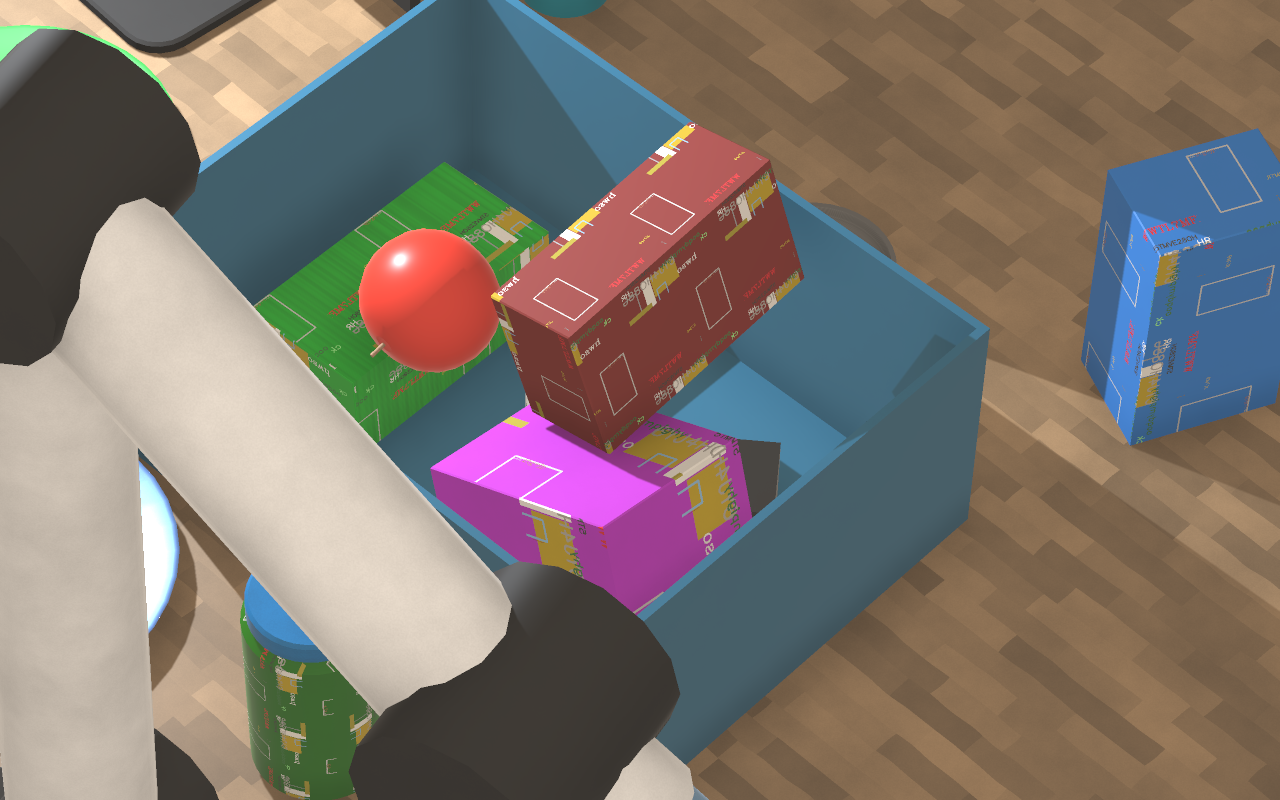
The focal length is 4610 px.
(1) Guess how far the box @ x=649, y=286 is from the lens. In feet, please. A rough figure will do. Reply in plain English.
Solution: 8 ft or so.
